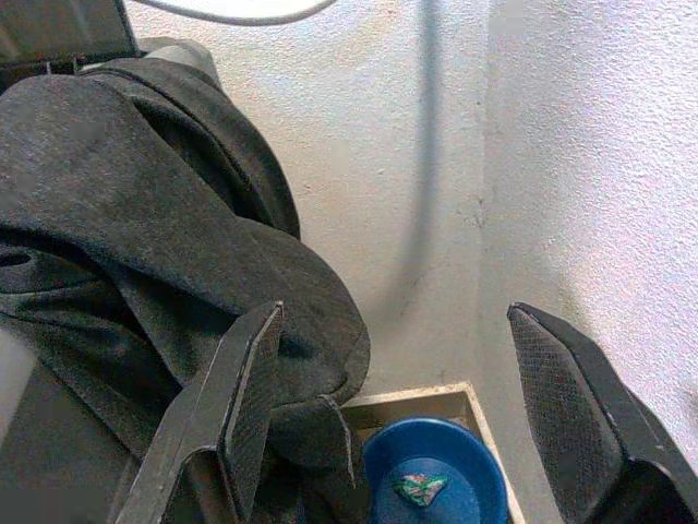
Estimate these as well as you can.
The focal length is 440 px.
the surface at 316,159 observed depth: 0.58 m
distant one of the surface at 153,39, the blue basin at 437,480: the blue basin at 437,480
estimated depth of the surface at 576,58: 0.36 m
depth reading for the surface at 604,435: 0.07 m
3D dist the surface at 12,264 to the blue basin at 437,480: 0.89 m
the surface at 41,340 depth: 0.13 m
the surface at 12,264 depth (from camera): 0.13 m
